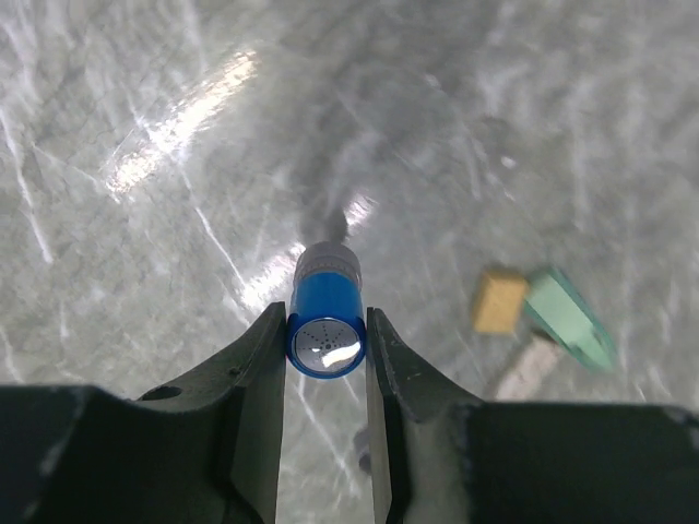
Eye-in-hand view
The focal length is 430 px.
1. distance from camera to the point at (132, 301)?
22.2 centimeters.
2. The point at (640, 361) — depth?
27.9 centimeters.
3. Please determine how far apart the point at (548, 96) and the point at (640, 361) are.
19.1 centimeters.
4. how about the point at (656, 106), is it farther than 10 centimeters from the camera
Yes.
